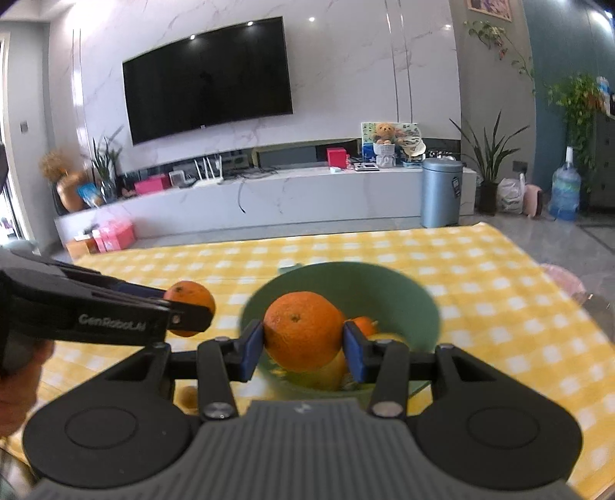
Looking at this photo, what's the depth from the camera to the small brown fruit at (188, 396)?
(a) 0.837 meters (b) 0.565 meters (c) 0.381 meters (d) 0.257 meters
(d) 0.257 meters
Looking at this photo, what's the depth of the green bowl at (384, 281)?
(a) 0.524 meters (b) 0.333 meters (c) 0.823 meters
(b) 0.333 meters
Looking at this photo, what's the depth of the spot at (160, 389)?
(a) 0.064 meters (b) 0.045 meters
(a) 0.064 meters
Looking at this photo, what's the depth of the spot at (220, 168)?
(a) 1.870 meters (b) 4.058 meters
(a) 1.870 meters
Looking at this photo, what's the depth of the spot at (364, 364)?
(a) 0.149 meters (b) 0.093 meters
(b) 0.093 meters
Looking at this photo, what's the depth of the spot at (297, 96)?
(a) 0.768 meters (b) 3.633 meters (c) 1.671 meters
(c) 1.671 meters
